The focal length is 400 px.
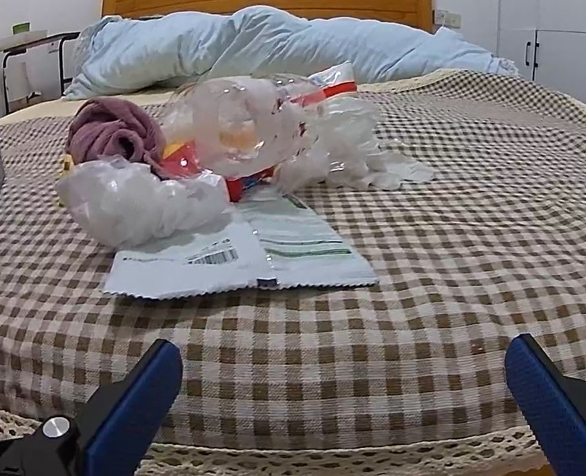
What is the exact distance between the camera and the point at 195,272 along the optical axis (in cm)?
17.5

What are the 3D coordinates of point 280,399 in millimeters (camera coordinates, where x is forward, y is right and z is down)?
(143, -6, 60)

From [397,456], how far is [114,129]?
0.266 meters

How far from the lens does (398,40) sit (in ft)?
3.022

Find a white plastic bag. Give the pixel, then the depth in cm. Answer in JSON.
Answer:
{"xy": [138, 204], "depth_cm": 19.5}

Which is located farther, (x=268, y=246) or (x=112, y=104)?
(x=112, y=104)

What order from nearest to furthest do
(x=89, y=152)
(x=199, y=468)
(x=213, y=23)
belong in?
(x=199, y=468)
(x=89, y=152)
(x=213, y=23)

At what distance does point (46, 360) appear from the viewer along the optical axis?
0.486 ft

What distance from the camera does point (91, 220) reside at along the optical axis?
195 mm

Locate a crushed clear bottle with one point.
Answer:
(243, 119)

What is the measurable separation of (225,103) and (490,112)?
600 mm

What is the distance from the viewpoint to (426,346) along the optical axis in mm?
153

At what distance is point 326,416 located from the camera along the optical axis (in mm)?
141

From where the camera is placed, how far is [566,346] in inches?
5.77

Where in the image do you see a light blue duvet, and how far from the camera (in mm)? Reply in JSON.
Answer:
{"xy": [250, 48], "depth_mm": 967}

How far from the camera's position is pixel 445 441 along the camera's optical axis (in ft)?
0.453

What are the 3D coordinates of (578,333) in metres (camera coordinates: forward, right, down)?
(0.150, 0.131, 0.046)

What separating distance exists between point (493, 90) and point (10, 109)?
2175 mm

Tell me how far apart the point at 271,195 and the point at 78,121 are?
17.1 cm

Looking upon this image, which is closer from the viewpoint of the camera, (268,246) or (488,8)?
(268,246)

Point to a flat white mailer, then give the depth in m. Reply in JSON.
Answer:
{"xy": [243, 263], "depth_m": 0.181}
